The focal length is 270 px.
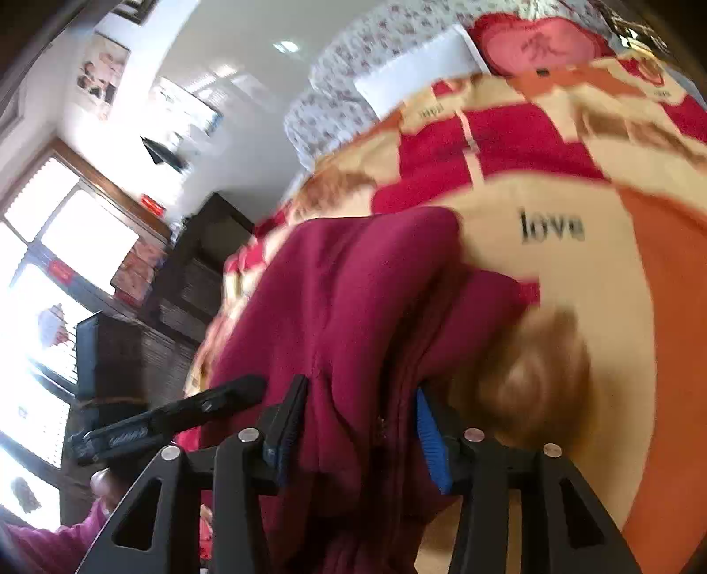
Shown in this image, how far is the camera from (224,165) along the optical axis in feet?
4.654

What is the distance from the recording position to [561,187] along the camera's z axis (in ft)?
0.529

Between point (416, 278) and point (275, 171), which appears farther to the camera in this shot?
point (275, 171)

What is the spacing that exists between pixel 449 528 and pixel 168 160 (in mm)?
2159

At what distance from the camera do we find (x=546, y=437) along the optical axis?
12.1 centimetres

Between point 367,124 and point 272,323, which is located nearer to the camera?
point 272,323

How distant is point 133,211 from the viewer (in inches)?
66.64

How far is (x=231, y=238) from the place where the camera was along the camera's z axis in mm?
1983

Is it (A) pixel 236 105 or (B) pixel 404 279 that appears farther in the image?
(A) pixel 236 105

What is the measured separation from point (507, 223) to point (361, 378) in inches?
6.93

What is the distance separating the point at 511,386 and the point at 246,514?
166 mm

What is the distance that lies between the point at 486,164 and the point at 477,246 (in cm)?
8.9

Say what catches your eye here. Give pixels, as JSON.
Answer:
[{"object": "blanket-covered bed", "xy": [619, 273]}]

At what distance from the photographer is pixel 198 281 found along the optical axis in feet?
7.274

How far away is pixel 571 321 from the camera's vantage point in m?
0.141

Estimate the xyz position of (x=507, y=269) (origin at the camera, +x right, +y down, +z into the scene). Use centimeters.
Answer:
(11.6, -3.4, 18.3)

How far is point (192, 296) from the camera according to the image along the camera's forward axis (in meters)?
2.155

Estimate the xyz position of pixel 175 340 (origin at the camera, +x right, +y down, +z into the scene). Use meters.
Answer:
(-1.564, 0.231, 1.998)
